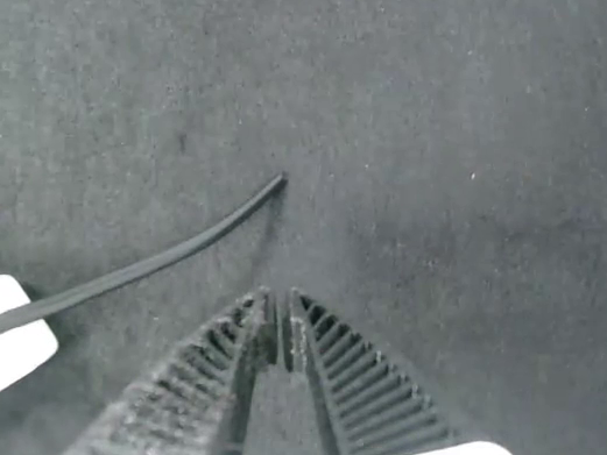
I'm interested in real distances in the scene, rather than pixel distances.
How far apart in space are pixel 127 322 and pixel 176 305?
0.016 meters

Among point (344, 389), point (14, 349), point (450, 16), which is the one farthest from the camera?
point (450, 16)

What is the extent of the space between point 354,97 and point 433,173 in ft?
0.121

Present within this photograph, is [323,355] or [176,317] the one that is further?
[176,317]

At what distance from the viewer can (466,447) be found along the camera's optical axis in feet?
0.260

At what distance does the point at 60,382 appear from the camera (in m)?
0.168

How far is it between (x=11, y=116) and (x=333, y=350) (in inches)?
5.40

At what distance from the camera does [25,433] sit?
0.166 metres

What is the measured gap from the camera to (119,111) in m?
0.176

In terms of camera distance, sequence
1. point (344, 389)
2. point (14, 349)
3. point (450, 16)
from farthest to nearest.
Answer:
1. point (450, 16)
2. point (14, 349)
3. point (344, 389)

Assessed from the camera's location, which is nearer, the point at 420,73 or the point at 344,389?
the point at 344,389

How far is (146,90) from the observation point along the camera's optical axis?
0.177m

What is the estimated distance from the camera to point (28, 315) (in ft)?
0.427

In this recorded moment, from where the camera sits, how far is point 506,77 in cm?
17.7

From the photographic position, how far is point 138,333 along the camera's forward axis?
169 millimetres

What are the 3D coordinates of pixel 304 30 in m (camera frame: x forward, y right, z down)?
(0.179, 0.000, -0.066)

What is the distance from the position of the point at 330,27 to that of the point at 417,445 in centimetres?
14.0

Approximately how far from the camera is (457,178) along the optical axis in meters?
0.174

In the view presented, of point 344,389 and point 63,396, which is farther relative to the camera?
point 63,396

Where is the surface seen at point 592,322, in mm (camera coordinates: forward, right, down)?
(168, 93, 31)

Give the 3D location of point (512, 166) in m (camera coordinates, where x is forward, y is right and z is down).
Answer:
(0.174, 0.069, -0.020)

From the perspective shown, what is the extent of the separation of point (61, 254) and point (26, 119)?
4.6cm

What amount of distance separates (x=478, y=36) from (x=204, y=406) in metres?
0.150
